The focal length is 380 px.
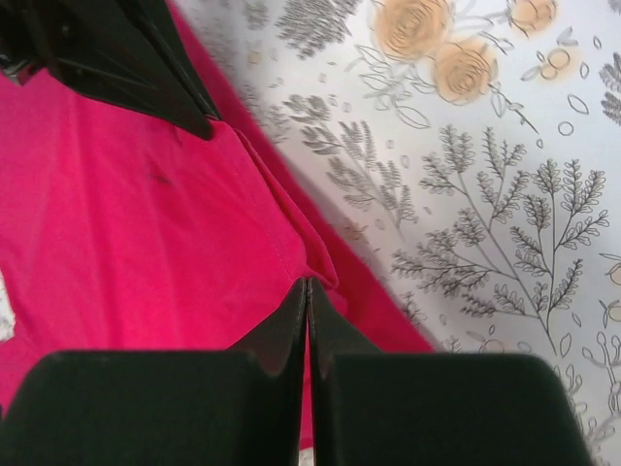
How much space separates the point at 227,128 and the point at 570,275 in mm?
193

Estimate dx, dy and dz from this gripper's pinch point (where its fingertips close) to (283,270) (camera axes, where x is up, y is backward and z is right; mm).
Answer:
(-1, -89, -15)

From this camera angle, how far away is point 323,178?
9.03 inches

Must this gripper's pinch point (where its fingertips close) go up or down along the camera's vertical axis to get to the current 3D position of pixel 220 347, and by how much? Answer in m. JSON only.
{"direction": "down", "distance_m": 0.057}

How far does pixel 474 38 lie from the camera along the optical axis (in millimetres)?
190

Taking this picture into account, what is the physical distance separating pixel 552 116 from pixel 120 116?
0.295m

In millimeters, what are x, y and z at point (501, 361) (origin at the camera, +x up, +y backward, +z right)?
(-11, -33, 17)

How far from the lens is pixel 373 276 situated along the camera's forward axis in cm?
21.8

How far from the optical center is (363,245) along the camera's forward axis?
0.220 metres

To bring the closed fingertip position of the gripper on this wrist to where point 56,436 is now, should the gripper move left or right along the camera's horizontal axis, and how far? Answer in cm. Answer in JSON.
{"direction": "left", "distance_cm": 1.9}

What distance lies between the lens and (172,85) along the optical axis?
0.193m

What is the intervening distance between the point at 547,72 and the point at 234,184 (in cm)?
18.3

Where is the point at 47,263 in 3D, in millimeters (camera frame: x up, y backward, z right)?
(-25, -355, -248)

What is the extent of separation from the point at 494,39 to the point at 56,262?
382 mm

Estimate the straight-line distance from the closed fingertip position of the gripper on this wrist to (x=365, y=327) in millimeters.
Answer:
79

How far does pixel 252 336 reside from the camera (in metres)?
0.089

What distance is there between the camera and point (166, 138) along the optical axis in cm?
28.0

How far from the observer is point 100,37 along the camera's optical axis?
0.168 metres

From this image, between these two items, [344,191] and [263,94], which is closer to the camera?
[344,191]

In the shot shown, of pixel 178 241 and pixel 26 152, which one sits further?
pixel 26 152

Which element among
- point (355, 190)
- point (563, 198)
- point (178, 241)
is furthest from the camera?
point (178, 241)

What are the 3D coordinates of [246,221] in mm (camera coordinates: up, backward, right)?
(10, -251, -42)

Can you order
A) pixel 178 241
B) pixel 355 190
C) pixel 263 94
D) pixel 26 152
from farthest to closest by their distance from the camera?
pixel 26 152 → pixel 178 241 → pixel 263 94 → pixel 355 190

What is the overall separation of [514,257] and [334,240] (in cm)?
9.5

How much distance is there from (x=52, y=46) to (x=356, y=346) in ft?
0.646

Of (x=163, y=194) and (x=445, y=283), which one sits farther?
(x=163, y=194)

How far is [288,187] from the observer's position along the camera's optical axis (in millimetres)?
236
